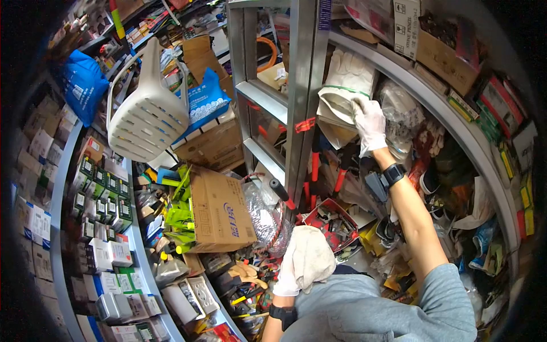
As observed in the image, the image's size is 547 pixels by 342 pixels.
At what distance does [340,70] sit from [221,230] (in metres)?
0.787

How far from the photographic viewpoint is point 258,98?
0.576m

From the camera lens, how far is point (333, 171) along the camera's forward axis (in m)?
1.098

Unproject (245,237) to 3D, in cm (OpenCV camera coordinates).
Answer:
(-17.5, 32.1, 88.0)

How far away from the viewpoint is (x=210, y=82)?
714 millimetres

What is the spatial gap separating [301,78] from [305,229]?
373 mm

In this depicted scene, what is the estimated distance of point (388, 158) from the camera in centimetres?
32.2

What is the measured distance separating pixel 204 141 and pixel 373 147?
73.1 cm

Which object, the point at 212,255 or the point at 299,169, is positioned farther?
the point at 212,255

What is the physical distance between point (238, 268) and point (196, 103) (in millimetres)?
981

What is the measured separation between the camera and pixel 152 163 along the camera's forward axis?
2.726 feet

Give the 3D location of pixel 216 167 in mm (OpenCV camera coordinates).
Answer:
(-385, -56, 1050)

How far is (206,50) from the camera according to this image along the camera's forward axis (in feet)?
4.361

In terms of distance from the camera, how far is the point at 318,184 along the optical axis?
121.5 centimetres

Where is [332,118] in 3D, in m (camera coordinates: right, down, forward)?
(0.148, -0.157, 0.442)

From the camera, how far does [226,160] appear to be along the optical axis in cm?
102.9

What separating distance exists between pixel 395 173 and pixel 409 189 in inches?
1.81

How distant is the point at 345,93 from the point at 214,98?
0.540m

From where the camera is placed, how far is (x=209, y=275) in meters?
0.930

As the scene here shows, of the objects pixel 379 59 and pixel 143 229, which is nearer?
pixel 379 59

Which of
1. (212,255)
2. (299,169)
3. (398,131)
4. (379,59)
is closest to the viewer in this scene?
(379,59)

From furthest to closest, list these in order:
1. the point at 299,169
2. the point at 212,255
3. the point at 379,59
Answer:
the point at 212,255 → the point at 299,169 → the point at 379,59
